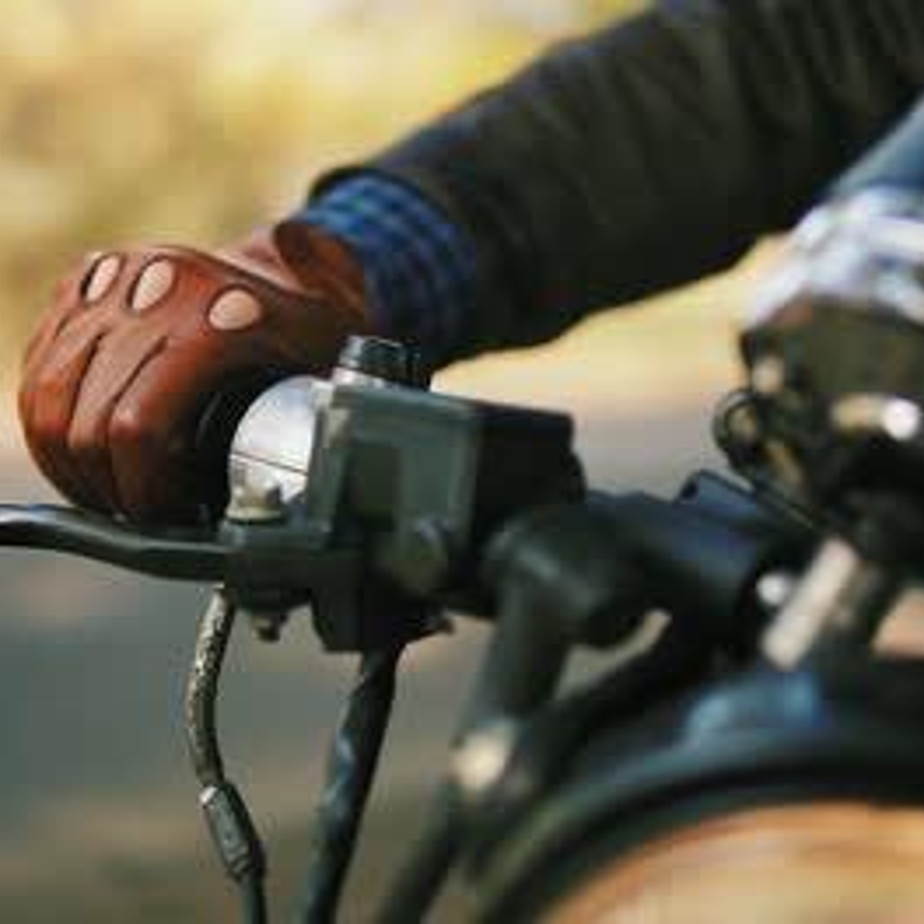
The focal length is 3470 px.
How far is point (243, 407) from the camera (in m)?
1.111
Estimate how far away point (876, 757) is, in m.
0.808
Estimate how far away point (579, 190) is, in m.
1.322
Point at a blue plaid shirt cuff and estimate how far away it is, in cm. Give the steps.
Pixel: (404, 260)
Endpoints: (344, 180), (460, 341)
Size in pixels = sqrt((460 - 344)^2 + (341 - 180)^2) = 198 px
True size ≈ 7.4 cm
Distance from the camera = focal length * true size / size in pixels = 3470 * 7.4 / 198 = 129.7 cm
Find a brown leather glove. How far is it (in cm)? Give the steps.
Pixel: (173, 358)
Endpoints: (36, 460), (337, 243)
Size in pixels = sqrt((337 - 36)^2 + (460 - 243)^2) = 371 px
True size ≈ 12.1 cm
Distance from the camera = focal length * true size / size in pixels = 3470 * 12.1 / 371 = 113.2 cm
